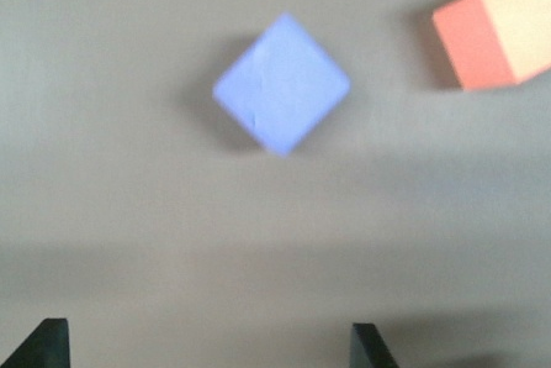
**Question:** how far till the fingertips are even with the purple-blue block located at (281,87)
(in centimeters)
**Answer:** 12.7 centimeters.

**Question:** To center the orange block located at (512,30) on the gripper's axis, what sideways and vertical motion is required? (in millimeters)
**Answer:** 179 millimeters right; 134 millimeters up.

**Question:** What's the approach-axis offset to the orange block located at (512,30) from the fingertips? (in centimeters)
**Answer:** 14.3 centimeters.

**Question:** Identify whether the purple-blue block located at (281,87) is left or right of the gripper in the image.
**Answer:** Right.

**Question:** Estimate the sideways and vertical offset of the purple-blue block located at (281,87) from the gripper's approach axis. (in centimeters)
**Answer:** 3.4 centimeters right; 9.8 centimeters up.

